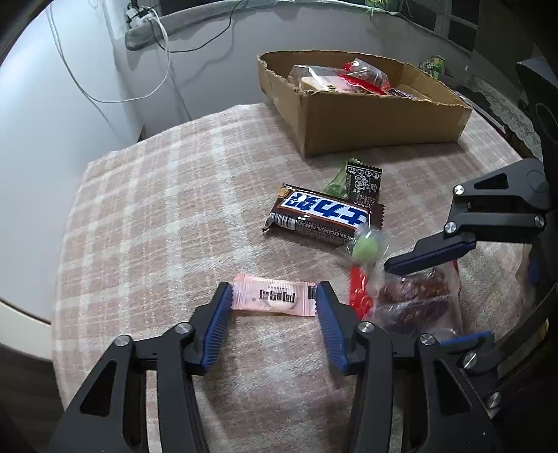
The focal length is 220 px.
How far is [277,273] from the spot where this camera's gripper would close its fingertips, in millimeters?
10

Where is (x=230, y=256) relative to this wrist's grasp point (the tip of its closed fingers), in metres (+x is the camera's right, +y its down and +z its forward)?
(-0.029, -0.019, 0.006)

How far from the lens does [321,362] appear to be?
0.323ft

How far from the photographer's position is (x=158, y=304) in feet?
0.392

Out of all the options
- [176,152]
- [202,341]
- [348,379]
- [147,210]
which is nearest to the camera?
[202,341]

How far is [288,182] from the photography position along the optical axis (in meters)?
0.169

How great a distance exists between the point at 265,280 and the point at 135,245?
11.0 cm

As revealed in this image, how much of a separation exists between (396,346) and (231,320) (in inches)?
3.42

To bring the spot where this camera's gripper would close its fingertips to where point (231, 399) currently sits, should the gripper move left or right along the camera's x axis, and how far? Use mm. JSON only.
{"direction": "left", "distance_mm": 24}

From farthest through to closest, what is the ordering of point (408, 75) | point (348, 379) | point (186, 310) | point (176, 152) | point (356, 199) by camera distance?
point (408, 75), point (176, 152), point (356, 199), point (186, 310), point (348, 379)

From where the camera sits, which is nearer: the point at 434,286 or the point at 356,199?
the point at 434,286

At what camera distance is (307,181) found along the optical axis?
16.9cm

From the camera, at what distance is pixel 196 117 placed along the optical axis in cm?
58.8

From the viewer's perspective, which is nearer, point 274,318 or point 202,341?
point 202,341

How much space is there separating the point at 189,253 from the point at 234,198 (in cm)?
5.5

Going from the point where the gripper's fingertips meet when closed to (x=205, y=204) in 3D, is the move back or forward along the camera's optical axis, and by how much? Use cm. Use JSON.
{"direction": "forward", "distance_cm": 3.1}

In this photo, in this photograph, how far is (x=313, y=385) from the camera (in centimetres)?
9.2

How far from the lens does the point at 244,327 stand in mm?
111

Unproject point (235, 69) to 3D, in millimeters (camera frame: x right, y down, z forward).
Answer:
(-117, -482, 497)

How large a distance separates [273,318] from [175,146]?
20.4cm

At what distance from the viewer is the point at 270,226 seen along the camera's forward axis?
0.468 feet

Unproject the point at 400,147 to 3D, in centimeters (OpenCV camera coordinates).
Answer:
(13.5, -9.1, 19.1)

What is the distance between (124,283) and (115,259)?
0.087ft

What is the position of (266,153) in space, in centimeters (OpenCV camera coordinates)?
(-0.8, -7.2, 18.9)

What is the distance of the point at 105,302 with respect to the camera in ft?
0.394

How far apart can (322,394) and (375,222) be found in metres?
0.107
